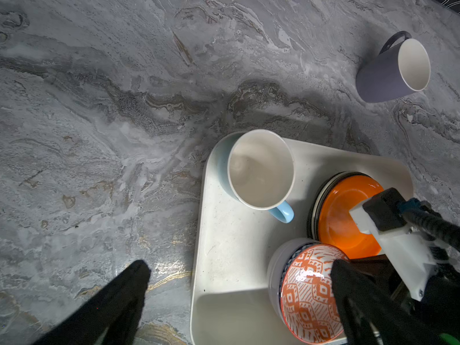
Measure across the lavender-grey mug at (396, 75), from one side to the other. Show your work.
Physical span ~ 9.0 cm
Edge pixels: (376, 57), (414, 92)
Apparent span = sqrt((414 - 376)**2 + (92 - 57)**2) = 52 px
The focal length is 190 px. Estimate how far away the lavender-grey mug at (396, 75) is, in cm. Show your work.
Depth = focal length * physical span / apparent span = 190 * 9.0 / 52 = 32.9 cm
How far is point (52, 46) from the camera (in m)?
0.245
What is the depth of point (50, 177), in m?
0.238
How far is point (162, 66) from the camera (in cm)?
28.6
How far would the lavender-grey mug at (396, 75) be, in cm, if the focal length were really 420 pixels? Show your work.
Depth = focal length * physical span / apparent span = 420 * 9.0 / 52 = 72.7 cm
